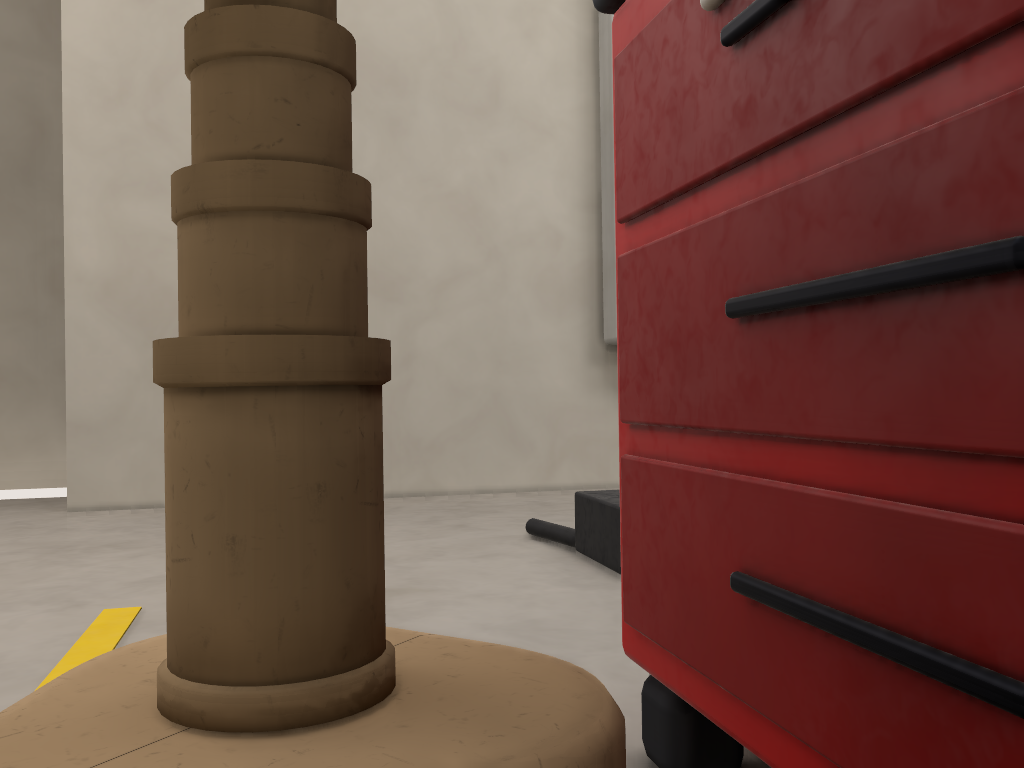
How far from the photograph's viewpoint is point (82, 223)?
3.83 m

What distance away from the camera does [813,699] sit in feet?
2.45

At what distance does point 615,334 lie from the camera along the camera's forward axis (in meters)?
4.20

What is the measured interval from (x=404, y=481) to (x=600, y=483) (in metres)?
0.96

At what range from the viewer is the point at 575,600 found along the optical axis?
206.9 centimetres

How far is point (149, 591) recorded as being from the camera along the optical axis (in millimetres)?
2236

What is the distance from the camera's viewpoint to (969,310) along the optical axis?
1.869 feet

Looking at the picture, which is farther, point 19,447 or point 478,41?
point 19,447

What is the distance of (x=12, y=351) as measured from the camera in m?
4.80

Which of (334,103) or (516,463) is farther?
(516,463)

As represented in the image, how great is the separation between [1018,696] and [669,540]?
518 mm

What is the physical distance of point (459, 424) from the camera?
4221 mm

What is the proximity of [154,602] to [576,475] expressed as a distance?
8.274ft

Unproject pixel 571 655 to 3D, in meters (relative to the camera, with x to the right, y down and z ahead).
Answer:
(0.109, 0.495, 1.642)

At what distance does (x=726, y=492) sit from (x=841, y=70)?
40.2 cm

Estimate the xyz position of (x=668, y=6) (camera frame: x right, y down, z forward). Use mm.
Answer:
(175, -422, 1006)

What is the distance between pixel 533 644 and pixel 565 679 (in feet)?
3.45

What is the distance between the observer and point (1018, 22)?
53.8 centimetres

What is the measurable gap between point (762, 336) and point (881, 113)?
0.22 metres

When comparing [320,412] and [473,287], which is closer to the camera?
[320,412]

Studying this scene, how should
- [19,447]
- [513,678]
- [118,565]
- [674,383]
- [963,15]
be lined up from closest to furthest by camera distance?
[963,15]
[513,678]
[674,383]
[118,565]
[19,447]

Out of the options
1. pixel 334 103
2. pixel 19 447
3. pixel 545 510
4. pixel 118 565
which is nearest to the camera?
pixel 334 103

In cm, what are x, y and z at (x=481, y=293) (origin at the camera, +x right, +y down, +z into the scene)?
(-14.4, -42.8, 425.3)
